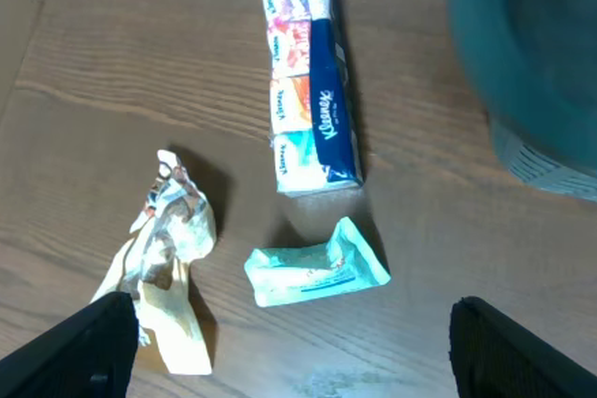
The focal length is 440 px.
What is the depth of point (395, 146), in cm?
43.6
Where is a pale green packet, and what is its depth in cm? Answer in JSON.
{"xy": [331, 269], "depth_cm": 37.5}
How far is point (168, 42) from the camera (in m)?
0.539
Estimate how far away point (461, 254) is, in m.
0.400
